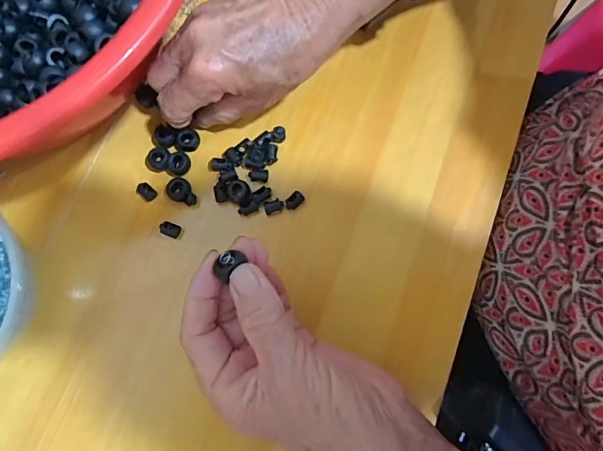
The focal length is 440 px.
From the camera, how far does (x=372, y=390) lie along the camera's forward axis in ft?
0.745

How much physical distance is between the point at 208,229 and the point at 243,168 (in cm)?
5.3

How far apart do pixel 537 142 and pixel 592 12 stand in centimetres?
15.5

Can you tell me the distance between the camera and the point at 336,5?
259mm

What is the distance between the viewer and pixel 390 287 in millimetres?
320

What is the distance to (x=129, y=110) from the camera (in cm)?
34.0

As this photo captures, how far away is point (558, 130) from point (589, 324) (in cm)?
14.4

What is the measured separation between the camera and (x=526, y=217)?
32.3 cm

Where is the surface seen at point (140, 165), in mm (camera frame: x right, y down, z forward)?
(-124, -47, 335)

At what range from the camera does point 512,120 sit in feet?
1.111

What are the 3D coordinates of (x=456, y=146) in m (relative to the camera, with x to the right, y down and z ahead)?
(0.115, -0.060, 0.327)

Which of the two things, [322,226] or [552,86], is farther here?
[552,86]

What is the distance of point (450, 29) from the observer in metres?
0.350

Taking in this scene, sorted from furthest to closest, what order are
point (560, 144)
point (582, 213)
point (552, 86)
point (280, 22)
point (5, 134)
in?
point (552, 86)
point (560, 144)
point (582, 213)
point (280, 22)
point (5, 134)

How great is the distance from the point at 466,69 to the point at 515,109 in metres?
0.049

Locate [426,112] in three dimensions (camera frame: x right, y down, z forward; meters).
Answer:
(0.096, -0.087, 0.333)

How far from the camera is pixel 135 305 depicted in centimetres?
31.6

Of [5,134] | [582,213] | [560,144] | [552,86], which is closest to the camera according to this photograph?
[5,134]

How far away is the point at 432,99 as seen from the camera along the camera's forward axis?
1.102ft

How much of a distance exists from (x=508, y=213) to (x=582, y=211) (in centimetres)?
5.4

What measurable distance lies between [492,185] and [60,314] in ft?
1.068

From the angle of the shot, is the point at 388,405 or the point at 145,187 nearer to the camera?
the point at 388,405
